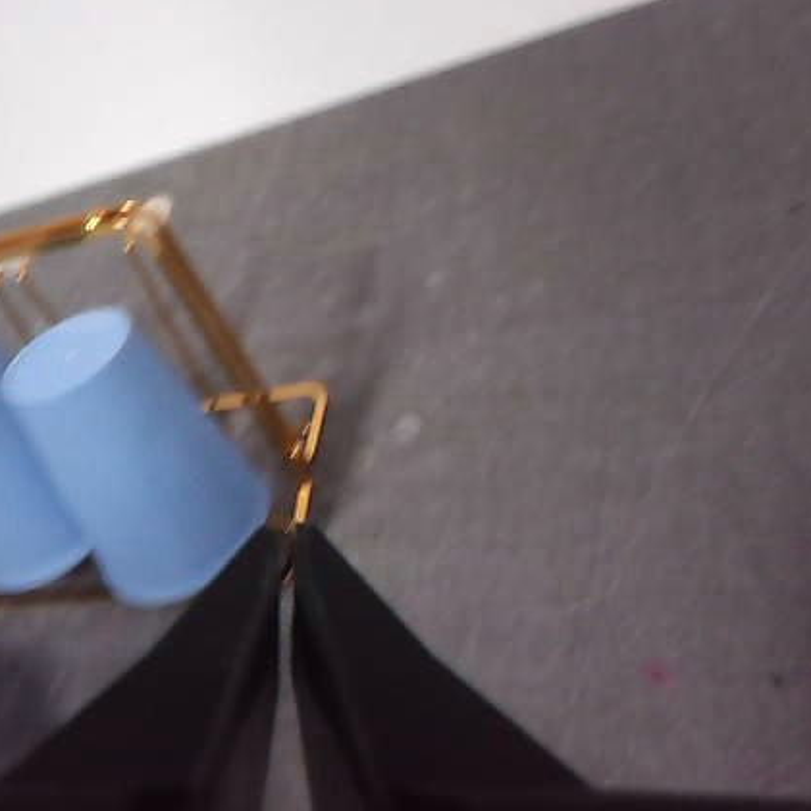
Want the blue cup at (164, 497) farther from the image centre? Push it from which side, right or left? right
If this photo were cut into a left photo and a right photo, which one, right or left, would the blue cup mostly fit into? left
